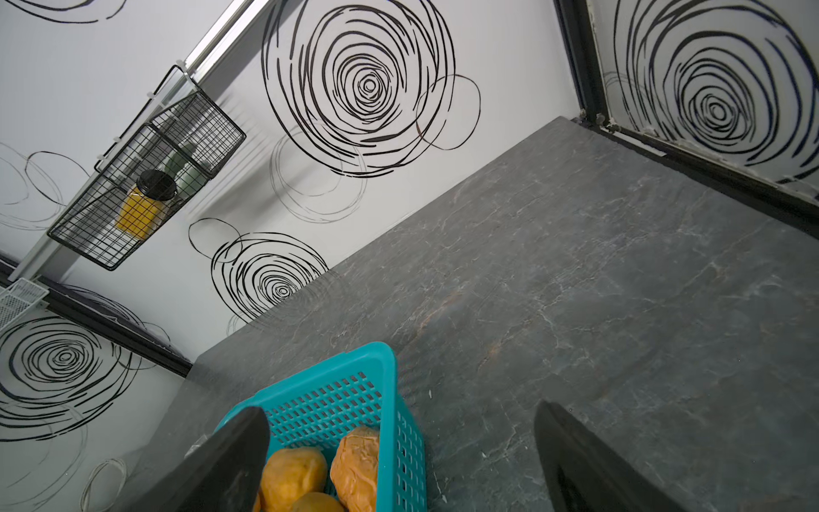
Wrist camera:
Left/right offset of the teal basket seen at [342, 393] with respect to the end effector, in centimetres? Digits only. Positive means right.
Answer:
-6.3
How far forward of the tool tip is the teal basket, along the tool axis, in centimetres? Digits only.
Answer:
14.2
